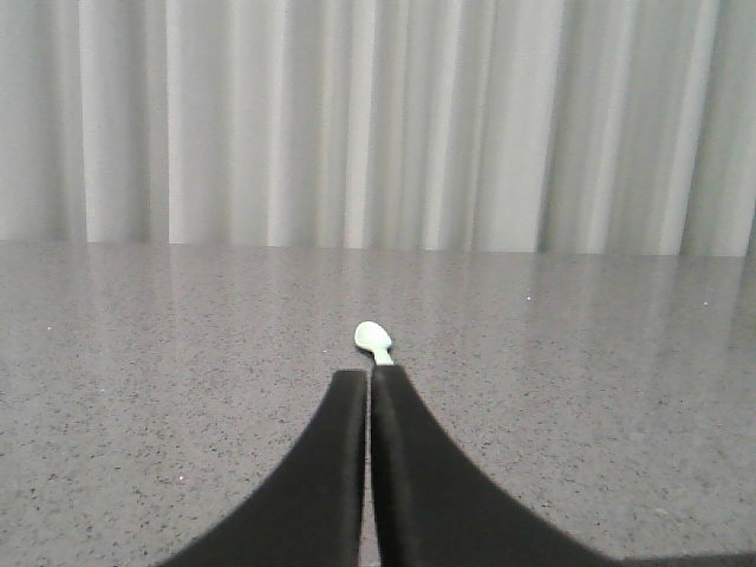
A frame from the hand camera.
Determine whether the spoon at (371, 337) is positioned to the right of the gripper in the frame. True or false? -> true
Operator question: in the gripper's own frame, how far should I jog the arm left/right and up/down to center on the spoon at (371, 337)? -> right: 1.1 cm, down: 18.2 cm
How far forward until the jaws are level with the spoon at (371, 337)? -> about 35.2 cm
